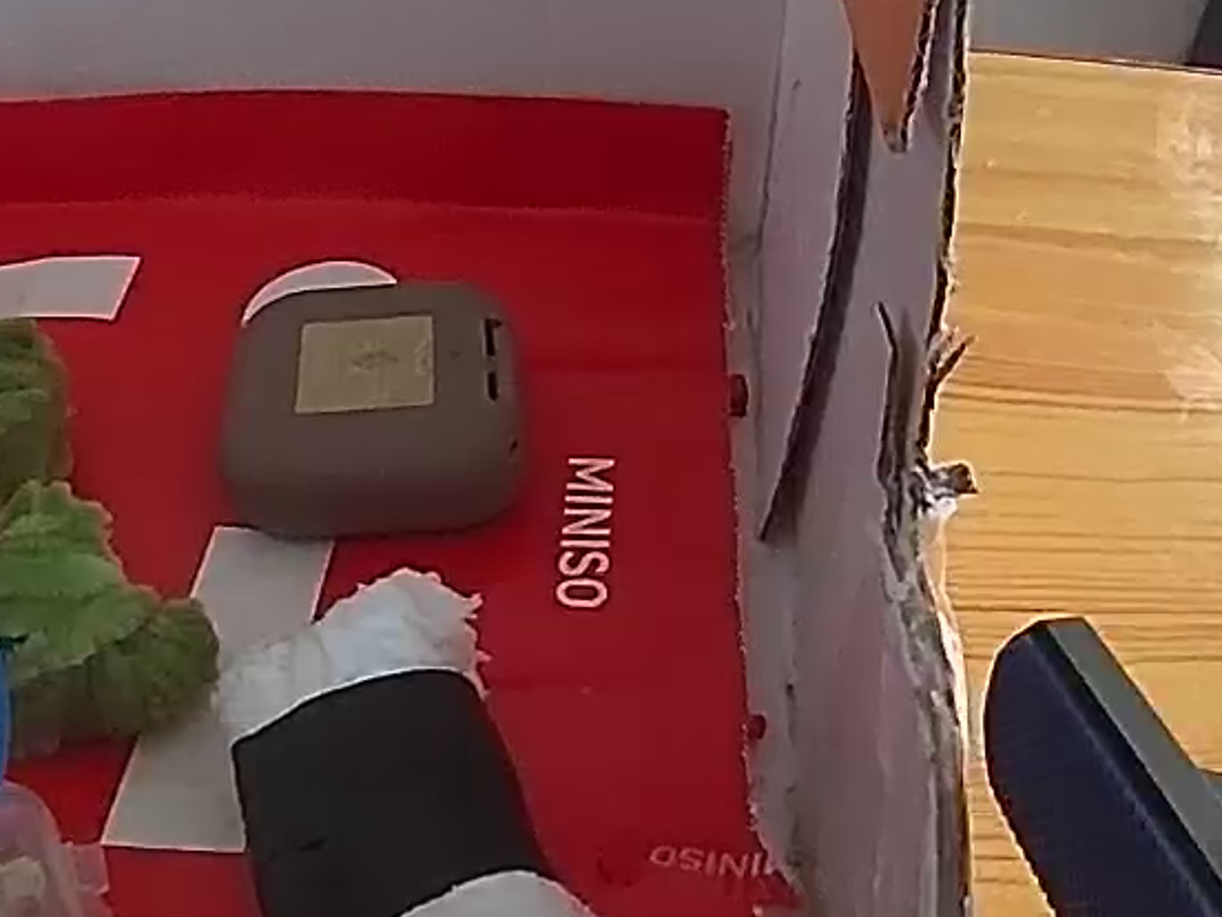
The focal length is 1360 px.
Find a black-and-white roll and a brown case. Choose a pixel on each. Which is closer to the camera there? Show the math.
Black-and-white roll: at (406, 891), depth ≈ 13.3 cm
Brown case: at (368, 399), depth ≈ 21.4 cm
Comparison: 13.3 < 21.4
Answer: black-and-white roll
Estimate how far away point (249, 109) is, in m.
0.273
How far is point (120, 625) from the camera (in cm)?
17.4
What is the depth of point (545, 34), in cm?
26.1
